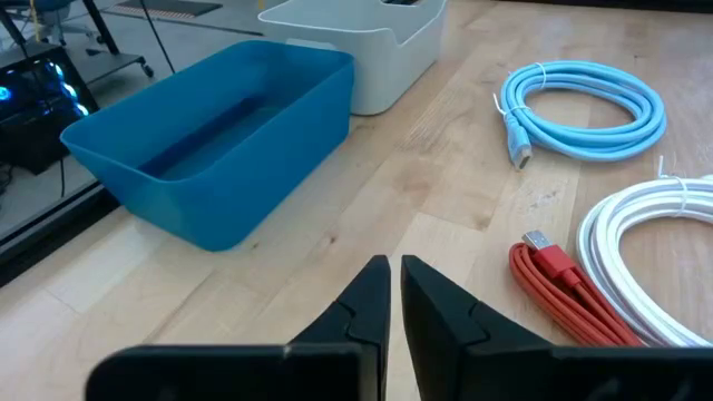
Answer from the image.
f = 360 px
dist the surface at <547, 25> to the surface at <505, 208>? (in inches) Around 15.6 inches
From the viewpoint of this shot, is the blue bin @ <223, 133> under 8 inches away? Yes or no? No
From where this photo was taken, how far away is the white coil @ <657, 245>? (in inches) Around 8.5 inches
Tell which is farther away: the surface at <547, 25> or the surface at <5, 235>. The surface at <547, 25>
